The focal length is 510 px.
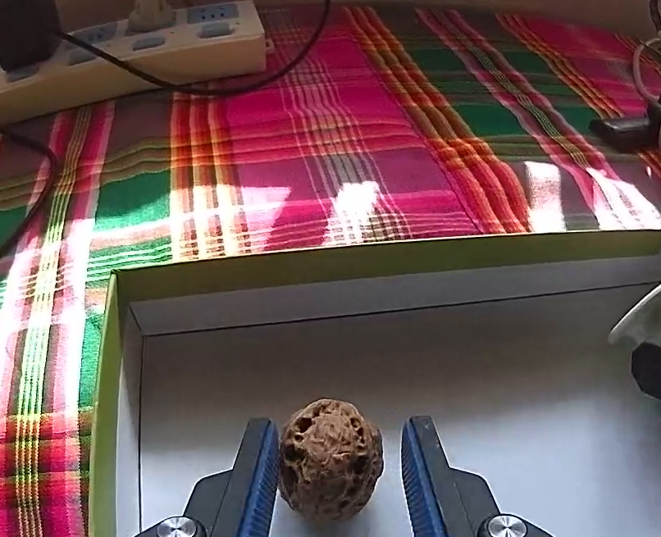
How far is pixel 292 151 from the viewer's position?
240 millimetres

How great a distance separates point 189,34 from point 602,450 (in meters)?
0.300

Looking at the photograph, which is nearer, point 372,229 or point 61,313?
point 61,313

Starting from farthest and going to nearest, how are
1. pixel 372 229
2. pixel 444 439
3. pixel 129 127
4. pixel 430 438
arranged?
pixel 129 127, pixel 372 229, pixel 444 439, pixel 430 438

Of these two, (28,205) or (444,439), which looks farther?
(28,205)

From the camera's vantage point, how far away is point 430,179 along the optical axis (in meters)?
0.230

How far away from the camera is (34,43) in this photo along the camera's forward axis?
256 millimetres

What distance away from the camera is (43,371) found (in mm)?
155

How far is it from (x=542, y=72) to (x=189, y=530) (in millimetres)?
362

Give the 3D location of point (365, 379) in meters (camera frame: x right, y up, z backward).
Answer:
(0.011, -0.035, -0.158)

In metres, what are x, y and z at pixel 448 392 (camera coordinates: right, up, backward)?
(0.038, -0.040, -0.156)

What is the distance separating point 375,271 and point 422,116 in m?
0.145

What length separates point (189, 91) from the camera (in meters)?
0.266

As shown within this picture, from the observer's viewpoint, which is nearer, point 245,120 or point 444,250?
point 444,250

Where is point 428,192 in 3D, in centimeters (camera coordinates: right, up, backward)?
(4.4, 3.5, -22.4)

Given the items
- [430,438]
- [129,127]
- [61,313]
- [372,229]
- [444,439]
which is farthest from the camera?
[129,127]

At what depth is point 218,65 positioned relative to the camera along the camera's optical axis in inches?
10.93

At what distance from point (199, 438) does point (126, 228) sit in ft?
0.326

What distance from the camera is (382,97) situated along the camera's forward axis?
27.9 centimetres

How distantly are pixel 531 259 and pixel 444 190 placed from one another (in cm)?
7.1

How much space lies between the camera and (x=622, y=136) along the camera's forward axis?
26.8 cm

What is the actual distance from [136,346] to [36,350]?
46 millimetres

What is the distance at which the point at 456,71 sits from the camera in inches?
12.24
